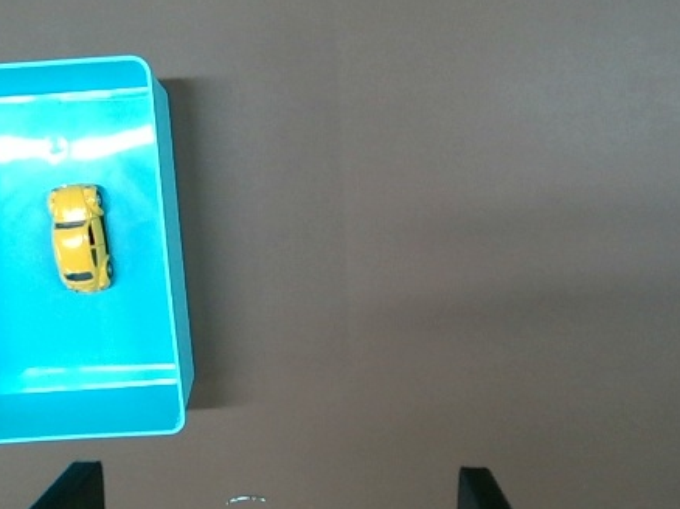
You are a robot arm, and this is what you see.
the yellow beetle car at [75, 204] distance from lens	56.5 centimeters
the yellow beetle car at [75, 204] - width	4.6 centimeters
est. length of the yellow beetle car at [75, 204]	10.2 centimeters
